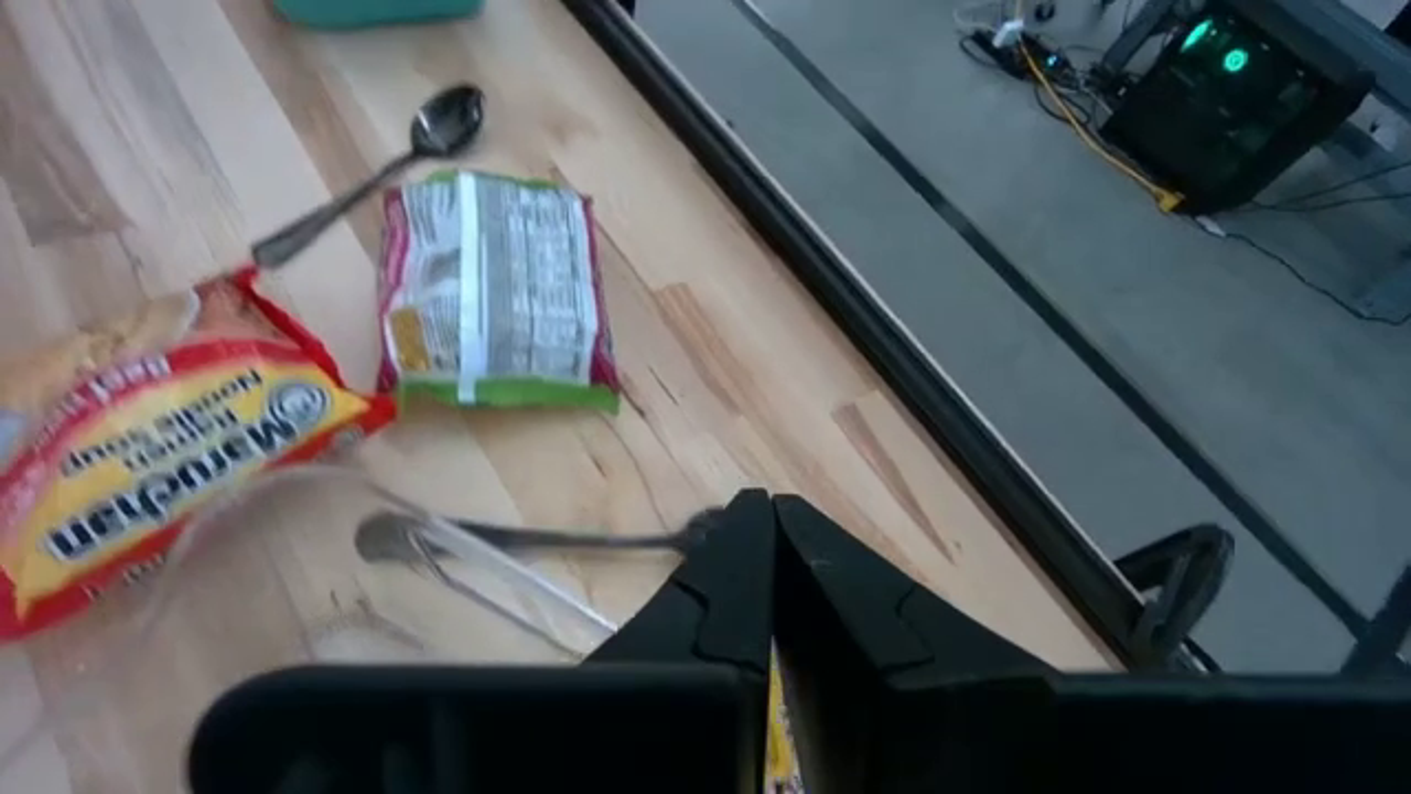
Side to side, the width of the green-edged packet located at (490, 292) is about 10 centimetres.
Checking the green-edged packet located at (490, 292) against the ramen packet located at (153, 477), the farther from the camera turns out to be the green-edged packet.
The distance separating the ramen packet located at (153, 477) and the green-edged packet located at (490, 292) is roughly 15 centimetres.
